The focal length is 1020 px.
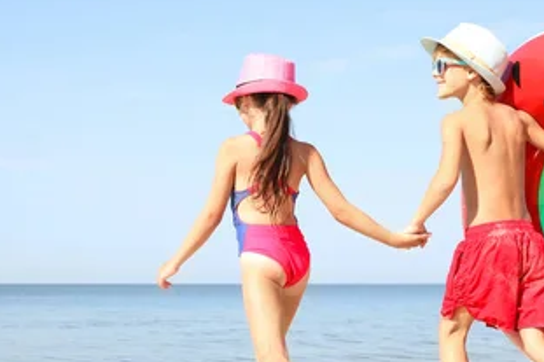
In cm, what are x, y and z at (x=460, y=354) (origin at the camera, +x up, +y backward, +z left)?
(-76, -452, -83)

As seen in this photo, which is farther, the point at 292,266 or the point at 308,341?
the point at 308,341

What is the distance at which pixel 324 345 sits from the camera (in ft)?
52.3

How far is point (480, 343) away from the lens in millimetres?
15385

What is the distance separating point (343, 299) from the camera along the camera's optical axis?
189ft

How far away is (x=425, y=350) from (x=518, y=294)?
10.7m

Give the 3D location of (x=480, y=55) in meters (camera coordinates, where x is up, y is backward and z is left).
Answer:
(0.57, -4.59, -0.94)

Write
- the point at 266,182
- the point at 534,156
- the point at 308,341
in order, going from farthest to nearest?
the point at 308,341, the point at 534,156, the point at 266,182

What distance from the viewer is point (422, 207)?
4449 mm

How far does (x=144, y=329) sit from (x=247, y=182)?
58.9 feet

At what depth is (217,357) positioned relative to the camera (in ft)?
45.4

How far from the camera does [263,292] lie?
4.07 metres

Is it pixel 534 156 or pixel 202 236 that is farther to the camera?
pixel 534 156

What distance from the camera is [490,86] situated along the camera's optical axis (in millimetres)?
4654

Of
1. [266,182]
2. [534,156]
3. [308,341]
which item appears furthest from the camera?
[308,341]

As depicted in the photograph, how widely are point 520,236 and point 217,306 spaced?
118ft

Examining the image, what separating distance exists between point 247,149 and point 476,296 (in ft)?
3.88

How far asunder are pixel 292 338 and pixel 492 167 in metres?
13.7

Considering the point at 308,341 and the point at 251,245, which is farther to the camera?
the point at 308,341

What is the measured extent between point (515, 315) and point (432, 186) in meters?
0.66

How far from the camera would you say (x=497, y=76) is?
4.63 metres

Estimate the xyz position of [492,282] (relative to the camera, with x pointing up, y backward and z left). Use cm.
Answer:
(-43, -437, -94)
